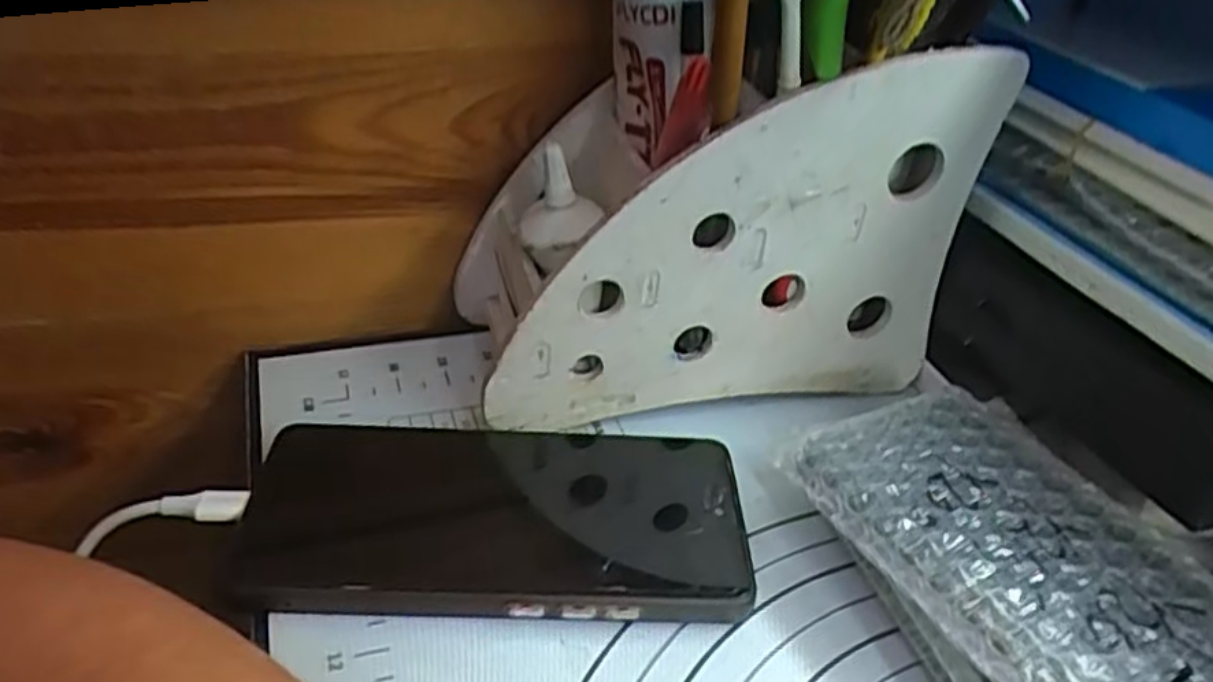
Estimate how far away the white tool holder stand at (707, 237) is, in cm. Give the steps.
Opposite edges: (486, 419), (1021, 55)
Real size ≈ 25.0 cm
Apparent size = √((1021 - 486)² + (419 - 55)²) = 647 px
Focal length ≈ 890 px
Distance = focal length × real size / apparent size = 890 × 25.0 / 647 = 34.4 cm
